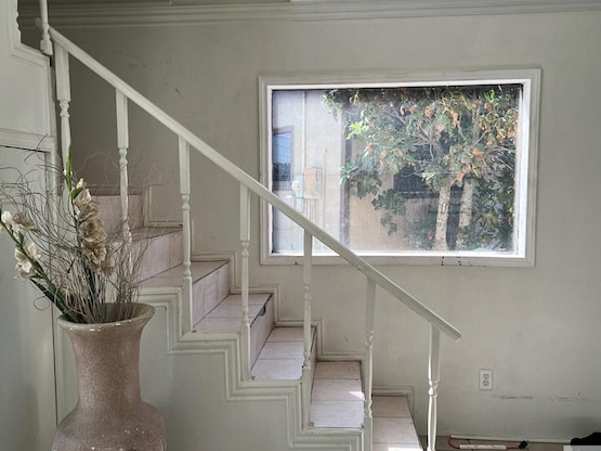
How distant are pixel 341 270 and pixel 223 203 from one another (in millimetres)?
809

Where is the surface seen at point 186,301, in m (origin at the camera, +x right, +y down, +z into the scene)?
(-0.44, 0.30, 1.71)

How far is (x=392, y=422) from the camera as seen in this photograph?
2.32m

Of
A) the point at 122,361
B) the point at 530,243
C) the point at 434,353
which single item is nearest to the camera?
the point at 122,361

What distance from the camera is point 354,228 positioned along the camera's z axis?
2694 millimetres

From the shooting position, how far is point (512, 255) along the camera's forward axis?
2565 mm

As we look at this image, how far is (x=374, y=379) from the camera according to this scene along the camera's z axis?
2.62 m

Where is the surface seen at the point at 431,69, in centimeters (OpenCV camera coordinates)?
(74, -88, 248)

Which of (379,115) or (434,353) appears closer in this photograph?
(434,353)

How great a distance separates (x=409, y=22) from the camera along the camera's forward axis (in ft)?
8.12

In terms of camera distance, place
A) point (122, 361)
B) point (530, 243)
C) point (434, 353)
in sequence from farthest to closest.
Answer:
point (530, 243), point (434, 353), point (122, 361)

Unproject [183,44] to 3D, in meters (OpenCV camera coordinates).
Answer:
(-0.69, -1.06, 2.57)

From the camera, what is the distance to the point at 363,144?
266 centimetres

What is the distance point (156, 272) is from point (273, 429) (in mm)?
862

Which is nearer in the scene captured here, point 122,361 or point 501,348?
point 122,361

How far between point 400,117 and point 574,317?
1520mm

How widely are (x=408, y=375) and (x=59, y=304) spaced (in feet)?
6.54

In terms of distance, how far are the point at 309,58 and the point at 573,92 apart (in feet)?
4.86

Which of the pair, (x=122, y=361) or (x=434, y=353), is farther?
(x=434, y=353)

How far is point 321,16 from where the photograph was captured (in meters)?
2.50

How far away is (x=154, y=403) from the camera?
5.72 feet

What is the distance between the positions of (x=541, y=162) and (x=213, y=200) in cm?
189

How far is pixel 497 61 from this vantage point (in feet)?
8.06
